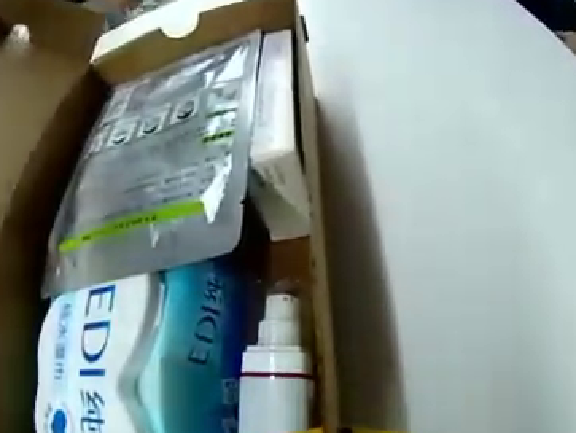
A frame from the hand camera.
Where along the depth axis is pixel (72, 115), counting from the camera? 18.5 centimetres
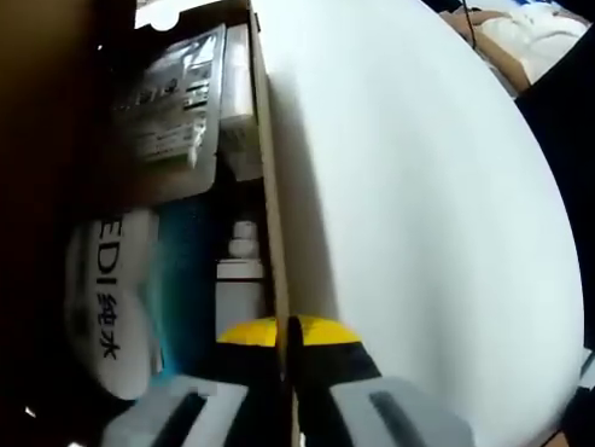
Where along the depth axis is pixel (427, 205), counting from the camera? 18.3 centimetres
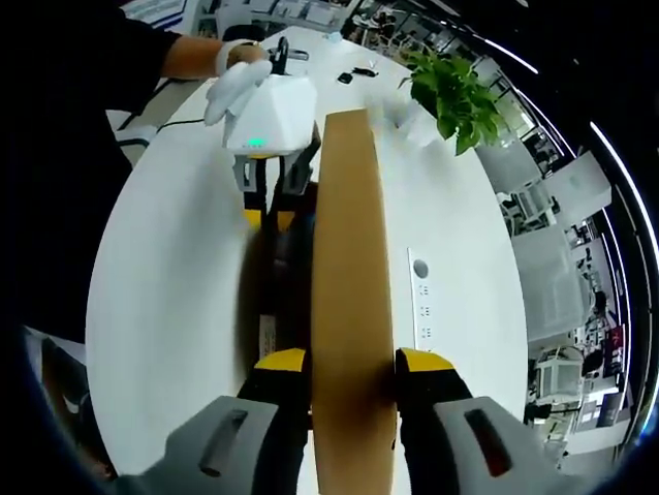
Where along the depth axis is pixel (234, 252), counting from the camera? 30.0 centimetres
